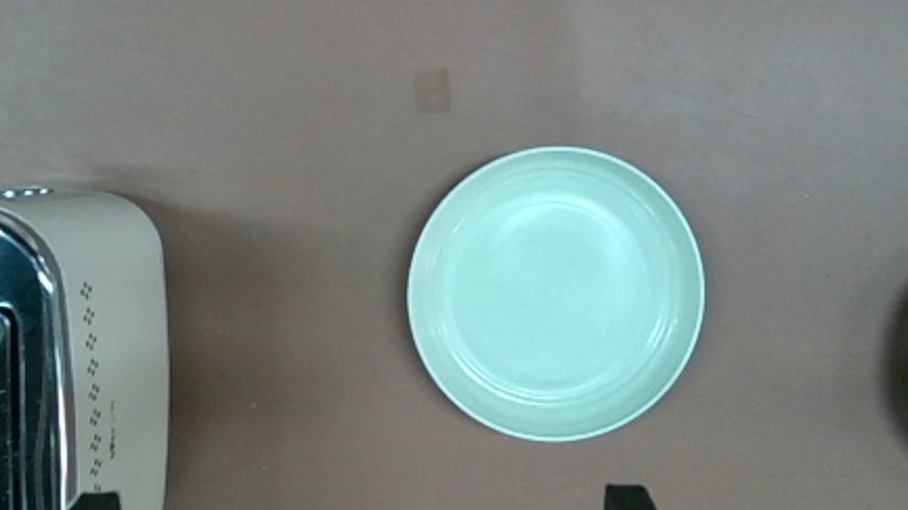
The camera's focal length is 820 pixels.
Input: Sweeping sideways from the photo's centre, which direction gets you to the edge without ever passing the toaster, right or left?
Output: Right.
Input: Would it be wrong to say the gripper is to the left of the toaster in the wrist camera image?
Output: Yes.
